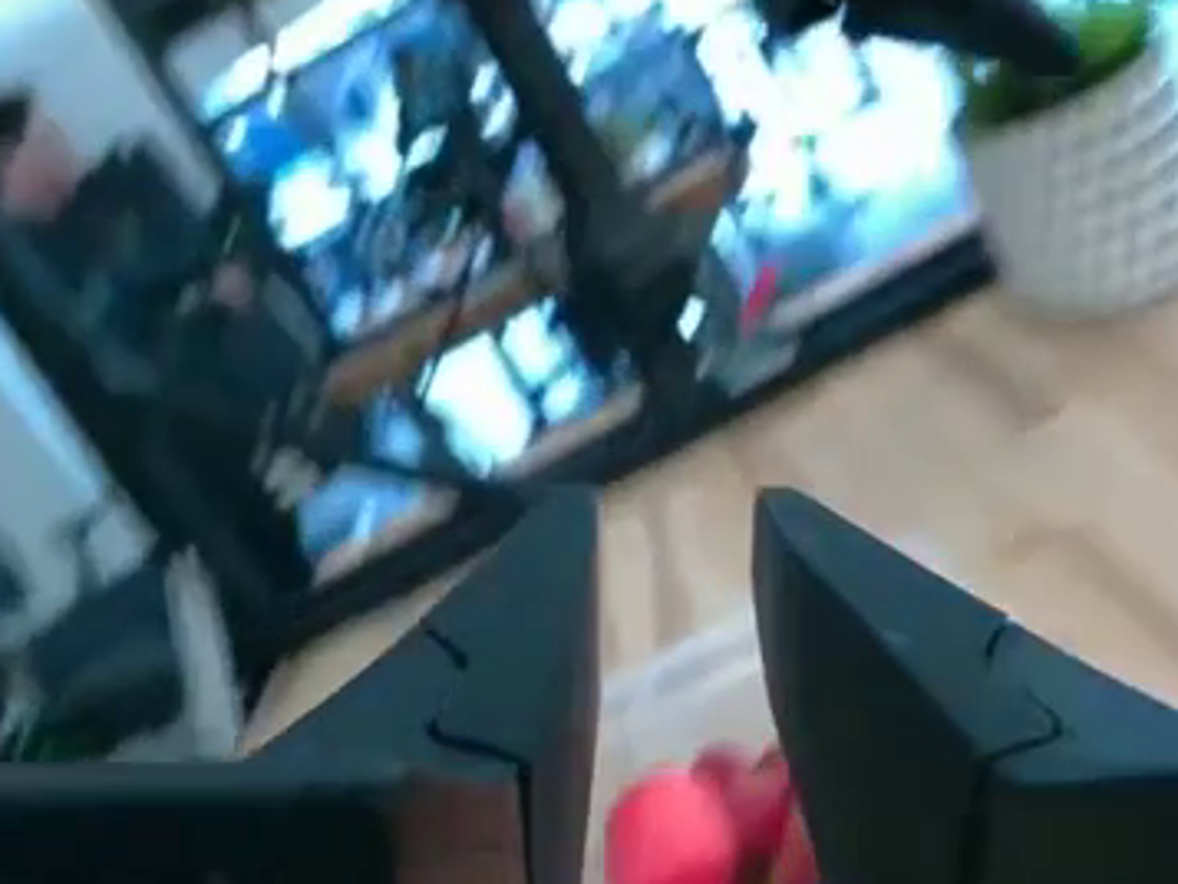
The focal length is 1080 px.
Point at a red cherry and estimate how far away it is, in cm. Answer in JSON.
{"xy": [674, 852], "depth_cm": 32.8}
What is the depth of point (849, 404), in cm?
69.1
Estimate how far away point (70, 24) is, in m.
2.925
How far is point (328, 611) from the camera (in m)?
0.784
